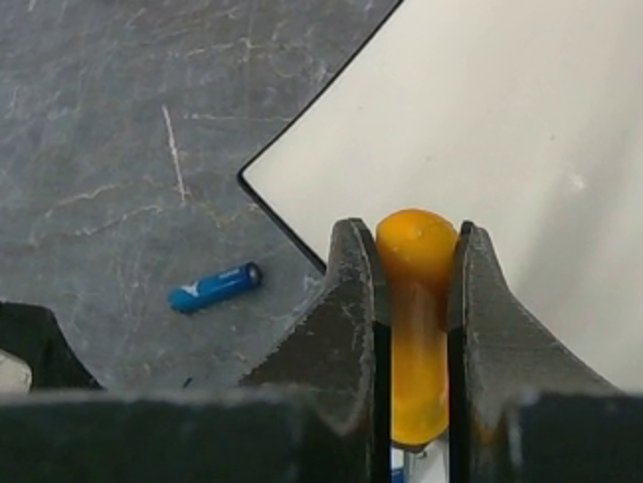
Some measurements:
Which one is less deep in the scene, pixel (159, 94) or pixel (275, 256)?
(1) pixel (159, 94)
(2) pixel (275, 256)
(2)
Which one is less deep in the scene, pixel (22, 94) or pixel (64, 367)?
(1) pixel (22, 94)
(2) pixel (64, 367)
(2)
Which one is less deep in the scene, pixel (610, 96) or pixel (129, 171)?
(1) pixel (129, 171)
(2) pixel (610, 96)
(2)
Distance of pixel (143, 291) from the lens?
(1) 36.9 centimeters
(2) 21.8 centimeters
(1)
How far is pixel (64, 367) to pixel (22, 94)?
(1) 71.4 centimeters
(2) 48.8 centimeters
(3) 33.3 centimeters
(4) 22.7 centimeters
(3)
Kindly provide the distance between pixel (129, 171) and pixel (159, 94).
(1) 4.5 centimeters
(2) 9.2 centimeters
(1)
